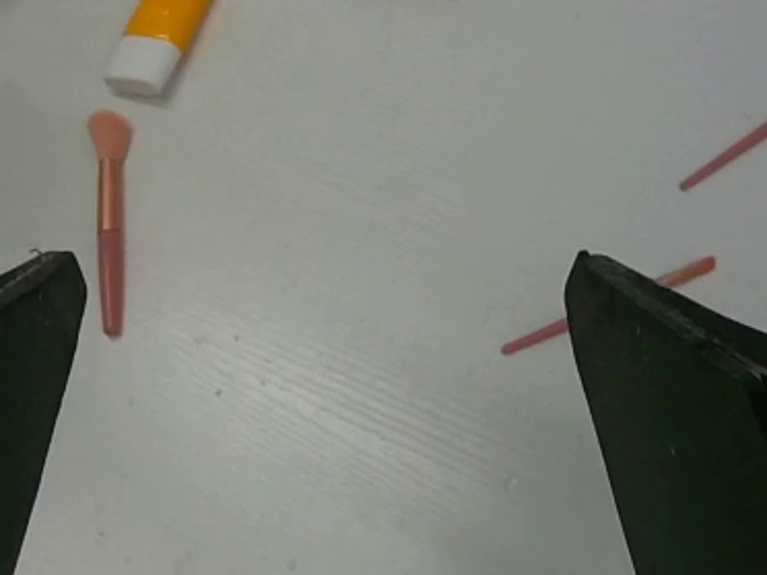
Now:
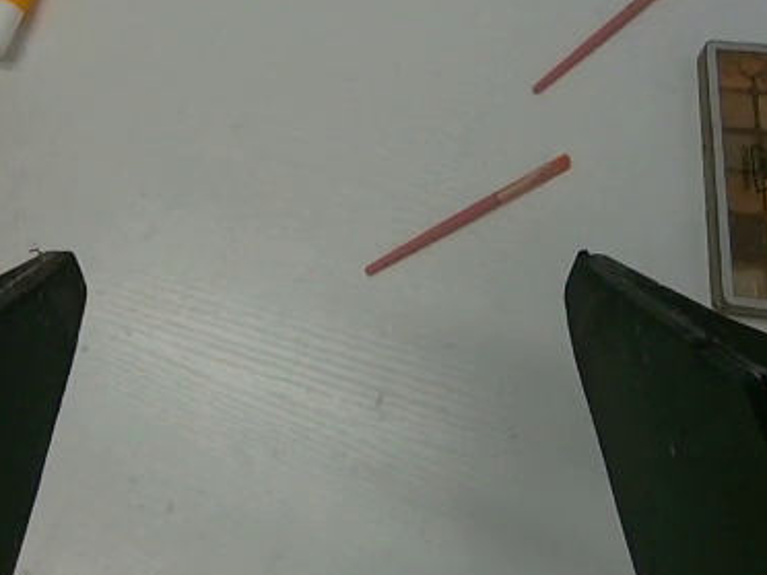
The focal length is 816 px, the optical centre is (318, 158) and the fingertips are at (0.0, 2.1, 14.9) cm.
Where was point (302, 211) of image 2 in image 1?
[441, 281]
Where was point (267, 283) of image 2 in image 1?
[401, 350]
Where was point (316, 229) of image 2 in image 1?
[454, 302]
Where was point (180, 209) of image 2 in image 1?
[320, 265]
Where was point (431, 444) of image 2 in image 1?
[558, 532]
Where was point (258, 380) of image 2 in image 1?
[388, 446]
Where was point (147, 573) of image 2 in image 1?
out of view
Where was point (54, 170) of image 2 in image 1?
[199, 211]
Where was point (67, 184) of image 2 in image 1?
[210, 227]
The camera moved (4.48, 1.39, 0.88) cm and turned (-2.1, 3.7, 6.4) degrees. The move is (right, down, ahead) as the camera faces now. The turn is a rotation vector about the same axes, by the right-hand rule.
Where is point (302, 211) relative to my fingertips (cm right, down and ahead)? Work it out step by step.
Match in image 1: (441, 281)
Lens distortion: small
Corrected for the turn = (441, 281) rotated by (2.1, -3.7, -6.4) degrees = (398, 238)
Parallax in x = 398 − 302 = 96 px
Pixels from centre = 398 − 318 = 80 px
Depth = (focal length × move right − pixels from centre × move ahead) / parallax = (816 × 4.48 − 80 × 0.88) / 96 = (3655.68 − 70.4) / 96 = 3585.28 / 96 = 37.3 cm
Right of the camera = (x − centre x) × depth / focal length = (302 − 318) × 37.3 / 816 = -0.7 cm
Down from the camera = (y − centre y) × depth / focal length = (211 − 158) × 37.3 / 816 = 2.4 cm
Offset = (right, down, depth) − fingertips = (-0.7, 2.4, 37.3) − (0.0, 2.1, 14.9) = (-0.7, 0.3, 22.4) cm
Between the fingers? no
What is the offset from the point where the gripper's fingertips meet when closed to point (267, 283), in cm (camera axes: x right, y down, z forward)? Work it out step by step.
Match in image 1: (401, 350)
Lens distortion: small
Corrected for the turn = (401, 350) rotated by (2.1, -3.7, -6.4) degrees = (367, 310)
Parallax in x = 367 − 267 = 100 px
Pixels from centre = 367 − 318 = 49 px
Depth = (focal length × move right − pixels from centre × move ahead) / parallax = (816 × 4.48 − 49 × 0.88) / 100 = (3655.68 − 43.12) / 100 = 3612.56 / 100 = 36.1 cm
Right of the camera = (x − centre x) × depth / focal length = (267 − 318) × 36.1 / 816 = -2.3 cm
Down from the camera = (y − centre y) × depth / focal length = (283 − 158) × 36.1 / 816 = 5.5 cm
Offset = (right, down, depth) − fingertips = (-2.3, 5.5, 36.1) − (0.0, 2.1, 14.9) = (-2.3, 3.4, 21.2) cm
Between the fingers? no
